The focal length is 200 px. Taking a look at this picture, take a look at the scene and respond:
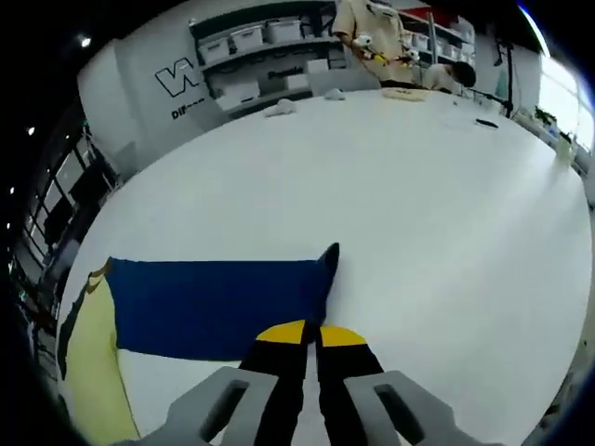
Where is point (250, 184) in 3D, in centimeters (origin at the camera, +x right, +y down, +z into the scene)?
(-9.4, -7.8, 30.4)

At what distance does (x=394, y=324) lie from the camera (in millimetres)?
129

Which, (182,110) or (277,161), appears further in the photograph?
(182,110)

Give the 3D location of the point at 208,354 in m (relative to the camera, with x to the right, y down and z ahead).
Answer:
(-0.087, 0.107, 0.131)

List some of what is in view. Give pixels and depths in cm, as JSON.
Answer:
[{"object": "blue sleeve", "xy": [214, 302], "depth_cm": 15.9}]

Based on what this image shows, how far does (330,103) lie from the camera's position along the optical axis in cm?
63.6

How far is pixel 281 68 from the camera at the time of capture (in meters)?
1.781

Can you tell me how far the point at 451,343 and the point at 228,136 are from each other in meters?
0.733

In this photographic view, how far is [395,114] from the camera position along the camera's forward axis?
0.455 meters

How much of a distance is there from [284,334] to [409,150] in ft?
1.131

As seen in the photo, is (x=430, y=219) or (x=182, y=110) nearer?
(x=430, y=219)

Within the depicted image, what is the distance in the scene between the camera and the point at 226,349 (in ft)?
0.432

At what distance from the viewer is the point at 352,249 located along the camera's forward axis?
184 millimetres

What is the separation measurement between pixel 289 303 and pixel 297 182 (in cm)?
18.2

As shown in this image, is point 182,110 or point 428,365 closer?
point 428,365

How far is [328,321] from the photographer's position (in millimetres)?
142

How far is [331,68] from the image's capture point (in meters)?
1.760

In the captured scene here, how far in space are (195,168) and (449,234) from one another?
21.32 inches
